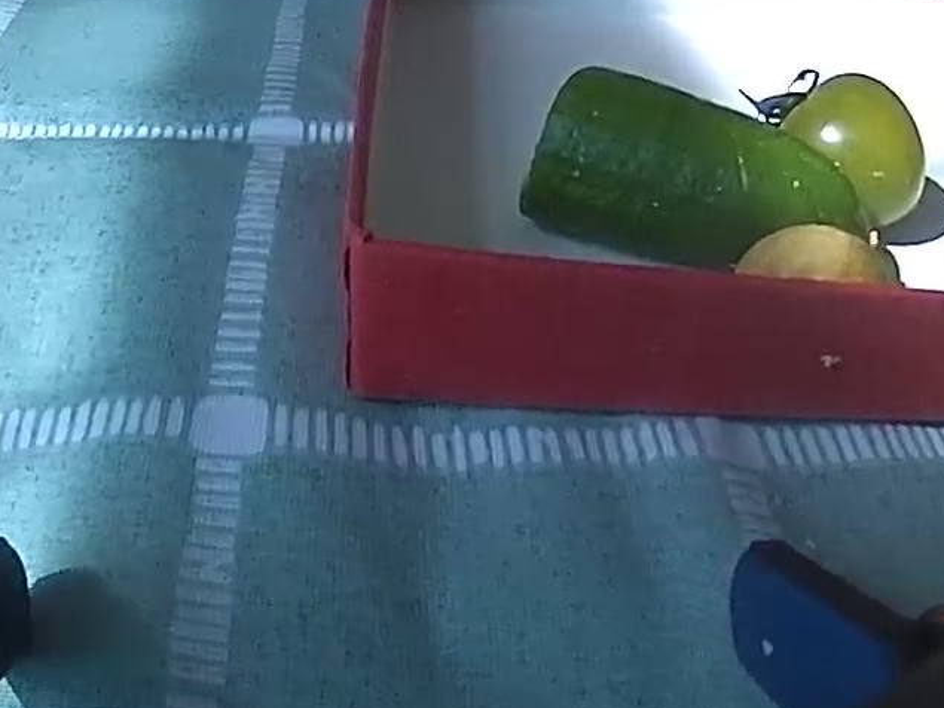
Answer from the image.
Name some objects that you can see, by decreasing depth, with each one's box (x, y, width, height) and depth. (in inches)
1. green tomato: [780, 73, 146, 155], 8.8 in
2. green cucumber piece: [519, 67, 351, 201], 8.2 in
3. yellow potato piece: [734, 223, 167, 63], 7.3 in

